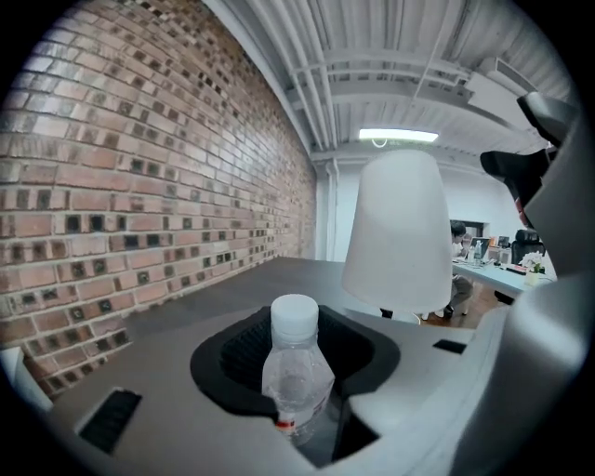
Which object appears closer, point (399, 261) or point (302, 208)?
point (399, 261)

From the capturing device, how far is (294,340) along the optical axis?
8.2cm

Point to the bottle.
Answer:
(297, 367)

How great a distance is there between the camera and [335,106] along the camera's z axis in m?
1.733

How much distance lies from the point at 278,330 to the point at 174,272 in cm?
58.7

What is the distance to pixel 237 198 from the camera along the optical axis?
0.786m

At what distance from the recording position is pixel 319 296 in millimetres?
571

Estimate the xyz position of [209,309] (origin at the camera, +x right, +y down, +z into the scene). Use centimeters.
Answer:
(-29.9, 26.4, 41.6)

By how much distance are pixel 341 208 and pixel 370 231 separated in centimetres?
325.2

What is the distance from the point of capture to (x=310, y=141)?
8.573 feet

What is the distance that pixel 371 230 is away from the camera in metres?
0.148

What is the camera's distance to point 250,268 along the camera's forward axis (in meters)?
0.937

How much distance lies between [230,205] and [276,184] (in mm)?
651

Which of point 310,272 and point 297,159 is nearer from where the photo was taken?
point 310,272

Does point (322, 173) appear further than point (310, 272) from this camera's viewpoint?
Yes

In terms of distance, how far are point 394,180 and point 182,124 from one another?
0.742 meters

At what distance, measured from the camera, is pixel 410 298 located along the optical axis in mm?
112

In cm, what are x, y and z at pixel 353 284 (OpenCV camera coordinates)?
(7.4, 6.2, 16.2)
